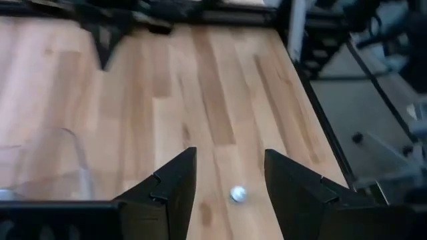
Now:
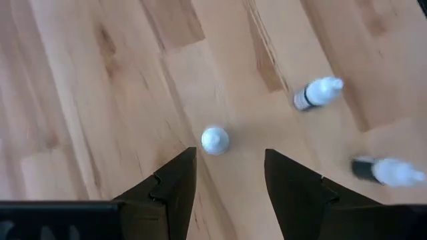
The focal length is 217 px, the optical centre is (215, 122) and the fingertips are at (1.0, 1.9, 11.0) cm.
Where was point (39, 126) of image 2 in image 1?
[140, 167]
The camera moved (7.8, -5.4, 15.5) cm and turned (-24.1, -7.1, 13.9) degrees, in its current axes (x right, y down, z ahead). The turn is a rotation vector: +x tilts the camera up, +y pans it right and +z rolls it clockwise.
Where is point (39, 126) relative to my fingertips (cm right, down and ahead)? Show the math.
Match in image 1: (140, 167)
Lens distortion: small
Corrected for the turn = (140, 167) rotated by (24.1, 7.1, -13.9) degrees = (171, 88)
Parallax in x = 171 - 39 = 132 px
Pixels from centre = 171 - 215 = -44 px
Depth = (focal length × move right - pixels from centre × move ahead) / parallax = (217 × 7.8 - (-44) × 15.5) / 132 = (1692.6 - (-682)) / 132 = 2374.6 / 132 = 18.0 cm
Right of the camera ≈ -14.8 cm
Down from the camera ≈ 0.4 cm
From the fingertips = (right, down, depth) - fingertips = (-14.8, 0.4, 18.0) - (1.0, 1.9, 11.0) = (-15.8, -1.5, 7.0) cm
Between the fingers? no
